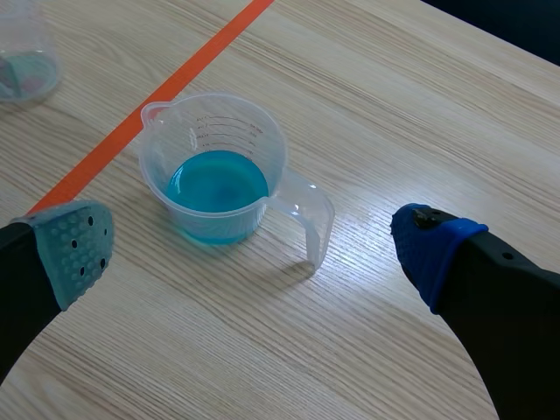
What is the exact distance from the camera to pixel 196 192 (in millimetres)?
268

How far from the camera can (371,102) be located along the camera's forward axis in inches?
14.43

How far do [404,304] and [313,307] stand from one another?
0.251 ft

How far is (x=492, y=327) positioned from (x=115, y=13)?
44.5 cm

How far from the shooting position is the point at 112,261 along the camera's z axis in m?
0.26

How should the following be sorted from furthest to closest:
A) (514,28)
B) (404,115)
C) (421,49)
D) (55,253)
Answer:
(514,28), (421,49), (404,115), (55,253)

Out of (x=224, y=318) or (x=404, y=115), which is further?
(x=404, y=115)

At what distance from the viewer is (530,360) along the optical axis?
0.216 feet

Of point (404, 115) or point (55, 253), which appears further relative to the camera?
point (404, 115)

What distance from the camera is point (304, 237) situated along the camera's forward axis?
0.957ft

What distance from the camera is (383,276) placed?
287 mm

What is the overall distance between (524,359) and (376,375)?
0.691 feet

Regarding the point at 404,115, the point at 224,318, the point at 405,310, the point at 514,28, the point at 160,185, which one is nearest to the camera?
the point at 160,185

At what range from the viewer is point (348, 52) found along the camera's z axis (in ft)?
1.29

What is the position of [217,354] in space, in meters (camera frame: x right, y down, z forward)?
(-0.049, 0.106, 0.245)

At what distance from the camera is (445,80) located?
0.40 m

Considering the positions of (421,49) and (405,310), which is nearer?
(405,310)

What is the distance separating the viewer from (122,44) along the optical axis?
1.158ft

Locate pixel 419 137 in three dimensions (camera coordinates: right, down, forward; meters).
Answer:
(0.140, -0.073, 0.356)

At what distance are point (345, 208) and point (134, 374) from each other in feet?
0.68

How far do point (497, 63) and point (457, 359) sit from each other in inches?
14.30

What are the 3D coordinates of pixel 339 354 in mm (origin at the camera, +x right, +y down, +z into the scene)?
(41, 111, 257)

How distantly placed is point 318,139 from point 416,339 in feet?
0.65
